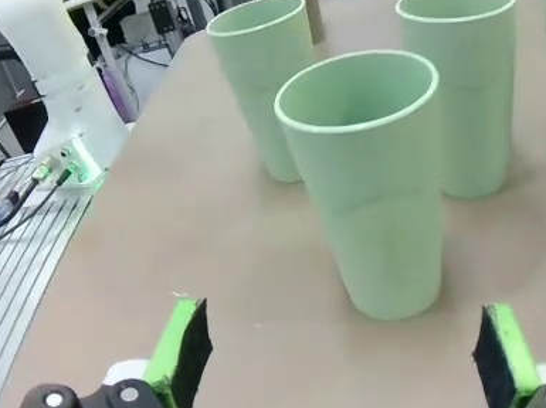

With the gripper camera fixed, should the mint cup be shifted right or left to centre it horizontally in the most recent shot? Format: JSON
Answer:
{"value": "left"}
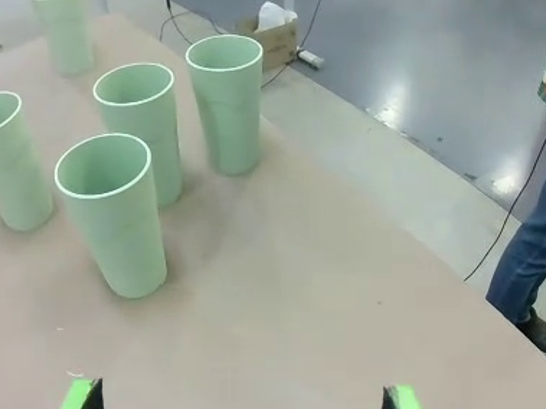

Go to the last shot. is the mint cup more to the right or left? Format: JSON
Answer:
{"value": "left"}
